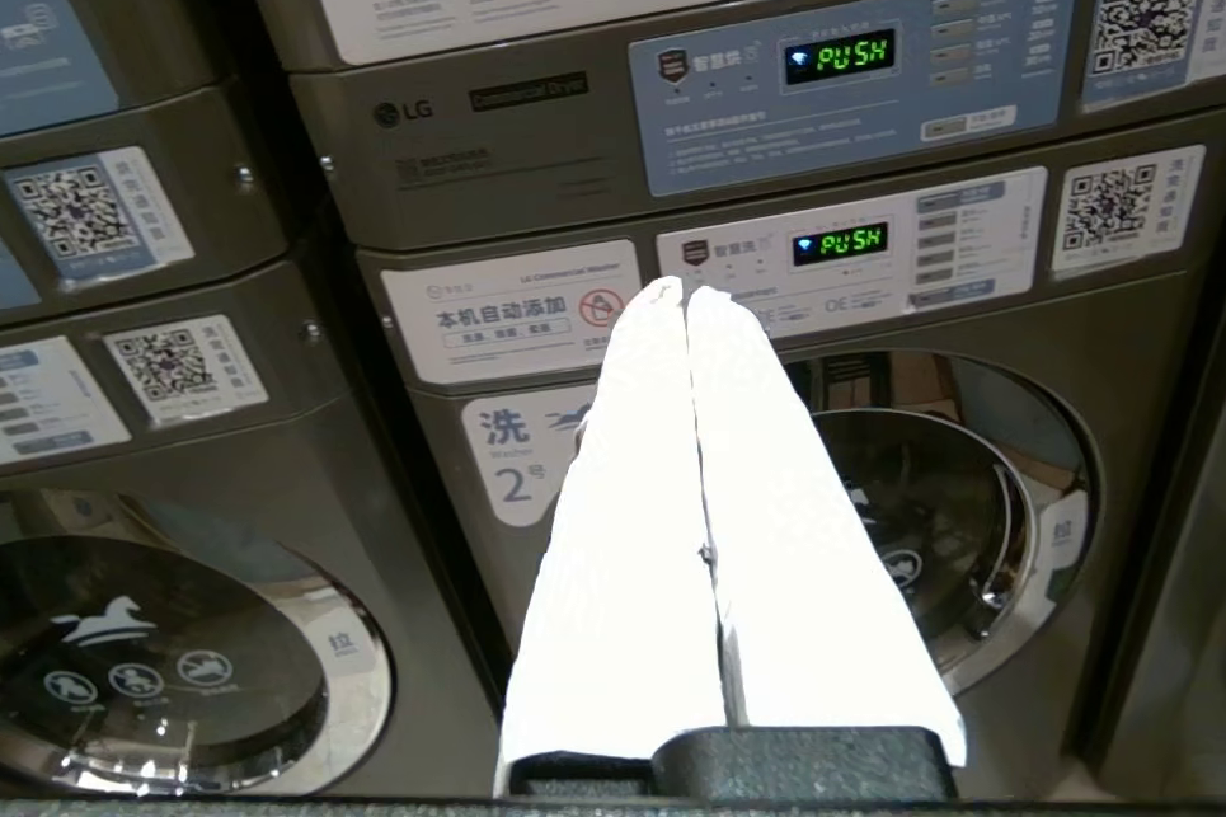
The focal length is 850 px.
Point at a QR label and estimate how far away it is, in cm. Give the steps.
Position in the image: (186, 364)
Edges: (129, 383), (246, 354)
Apparent span = √((246 − 129)² + (383 − 354)²) = 121 px
True span ≈ 9.7 cm
Depth = focal length × true span ÷ apparent span = 850 × 9.7 ÷ 121 = 68.1 cm
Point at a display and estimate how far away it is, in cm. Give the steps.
Position in the image: (846, 56)
Edges: (784, 67), (895, 47)
Apparent span = √((895 − 784)² + (67 − 47)²) = 113 px
True span ≈ 7.2 cm
Depth = focal length × true span ÷ apparent span = 850 × 7.2 ÷ 113 = 54.2 cm
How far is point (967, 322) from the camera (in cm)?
66.6
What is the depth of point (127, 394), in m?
0.669
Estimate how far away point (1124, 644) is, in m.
1.004
